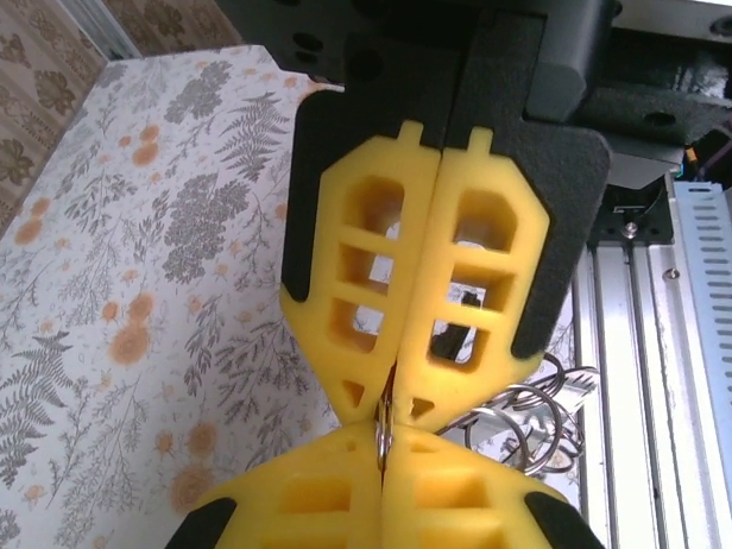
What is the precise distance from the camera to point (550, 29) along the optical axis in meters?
0.07

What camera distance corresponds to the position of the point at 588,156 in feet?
0.24

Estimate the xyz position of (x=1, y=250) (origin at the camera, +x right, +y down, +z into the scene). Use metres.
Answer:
(-0.478, -0.032, 0.606)

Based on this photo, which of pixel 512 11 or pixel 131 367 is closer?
pixel 512 11

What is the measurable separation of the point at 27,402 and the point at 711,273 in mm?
661

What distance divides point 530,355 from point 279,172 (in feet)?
1.66

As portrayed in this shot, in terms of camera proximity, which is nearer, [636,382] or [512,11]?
[512,11]

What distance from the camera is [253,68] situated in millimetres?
670

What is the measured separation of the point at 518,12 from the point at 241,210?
0.50 m

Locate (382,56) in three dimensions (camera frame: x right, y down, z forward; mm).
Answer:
(3, -38, 81)

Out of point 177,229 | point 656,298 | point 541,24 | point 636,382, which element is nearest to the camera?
point 541,24

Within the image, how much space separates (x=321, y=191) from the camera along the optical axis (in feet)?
0.28

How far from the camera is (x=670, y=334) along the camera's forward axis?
1.194ft

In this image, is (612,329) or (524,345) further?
(612,329)

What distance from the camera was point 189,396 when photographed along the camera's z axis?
1.440ft

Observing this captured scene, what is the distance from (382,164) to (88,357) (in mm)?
514

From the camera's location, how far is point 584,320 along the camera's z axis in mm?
386

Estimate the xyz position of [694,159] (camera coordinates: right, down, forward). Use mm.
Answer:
(315, -110, 435)

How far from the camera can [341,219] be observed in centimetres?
8.7

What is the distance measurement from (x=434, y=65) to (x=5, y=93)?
0.81m

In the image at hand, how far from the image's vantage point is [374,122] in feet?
0.27

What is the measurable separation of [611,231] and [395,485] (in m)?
0.41

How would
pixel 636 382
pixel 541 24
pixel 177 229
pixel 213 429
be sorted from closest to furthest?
pixel 541 24
pixel 636 382
pixel 213 429
pixel 177 229
